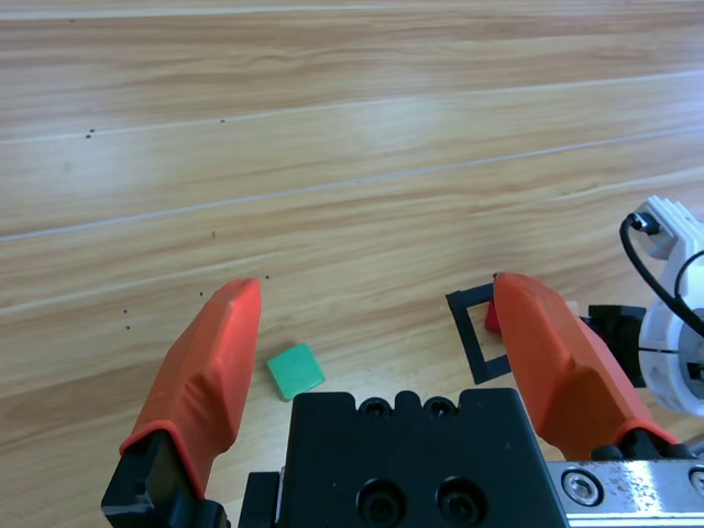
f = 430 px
**Estimate the distance between the camera and the surface at (685, 298). In inches, please. Leave out the unit.**
11.6

**From the camera, how far is the green cube, in inches? Leave out the unit. If it isn't there, say skip.**
15.7

